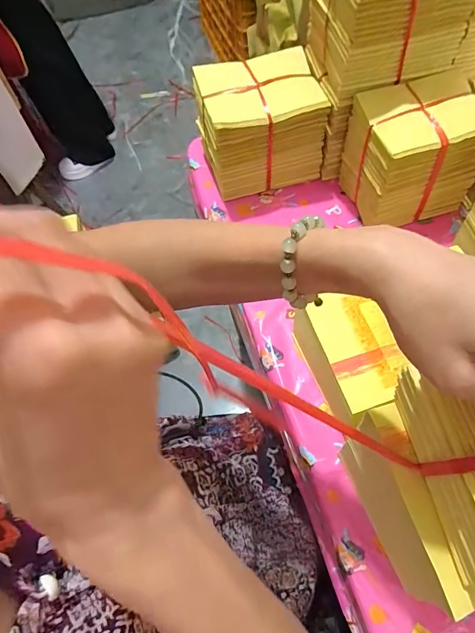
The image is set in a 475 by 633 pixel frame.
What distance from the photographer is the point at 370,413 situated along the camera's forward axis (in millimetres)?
317

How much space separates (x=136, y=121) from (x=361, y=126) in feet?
5.21

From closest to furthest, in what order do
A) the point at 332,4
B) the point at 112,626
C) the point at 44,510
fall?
the point at 44,510, the point at 112,626, the point at 332,4

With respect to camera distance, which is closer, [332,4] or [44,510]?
[44,510]

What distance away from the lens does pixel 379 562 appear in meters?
0.38

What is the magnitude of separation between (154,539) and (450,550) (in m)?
0.23

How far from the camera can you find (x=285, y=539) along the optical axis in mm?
552

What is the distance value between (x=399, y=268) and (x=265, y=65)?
519 millimetres

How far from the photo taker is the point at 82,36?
7.067 feet

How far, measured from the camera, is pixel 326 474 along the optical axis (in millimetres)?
428

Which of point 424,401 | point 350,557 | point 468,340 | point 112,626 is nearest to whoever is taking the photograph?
point 468,340

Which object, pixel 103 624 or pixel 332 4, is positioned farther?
pixel 332 4

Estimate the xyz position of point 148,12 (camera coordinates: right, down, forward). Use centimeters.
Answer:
(-39.7, -145.6, 213.3)

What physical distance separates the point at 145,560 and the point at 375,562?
339 mm

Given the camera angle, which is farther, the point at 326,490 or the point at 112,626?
the point at 326,490

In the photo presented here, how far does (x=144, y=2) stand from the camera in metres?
2.19

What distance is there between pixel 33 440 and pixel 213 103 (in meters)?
0.54

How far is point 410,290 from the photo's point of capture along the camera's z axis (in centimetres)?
17.1

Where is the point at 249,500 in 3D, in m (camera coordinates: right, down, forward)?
(0.022, 0.267, 0.537)

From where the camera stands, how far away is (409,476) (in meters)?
0.30

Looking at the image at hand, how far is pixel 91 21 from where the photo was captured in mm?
2192

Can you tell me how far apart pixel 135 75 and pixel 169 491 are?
2.36 metres

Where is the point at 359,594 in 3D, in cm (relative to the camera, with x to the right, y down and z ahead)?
(13.2, 29.8, 37.3)
